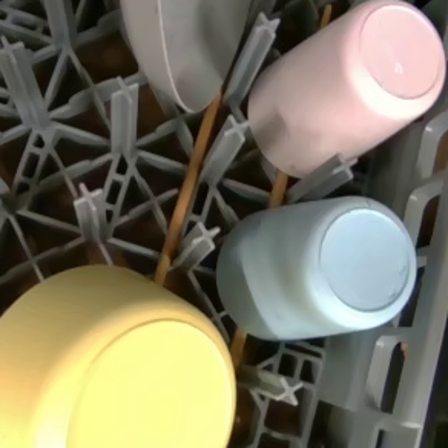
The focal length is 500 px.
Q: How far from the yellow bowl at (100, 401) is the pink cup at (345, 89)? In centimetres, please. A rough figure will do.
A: Approximately 17 centimetres.
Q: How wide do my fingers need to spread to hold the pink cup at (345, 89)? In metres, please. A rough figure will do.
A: Approximately 0.06 metres.
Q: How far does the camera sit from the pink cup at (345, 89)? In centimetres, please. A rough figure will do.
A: Approximately 22 centimetres.
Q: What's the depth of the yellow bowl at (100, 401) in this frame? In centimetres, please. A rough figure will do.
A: Approximately 18 centimetres.
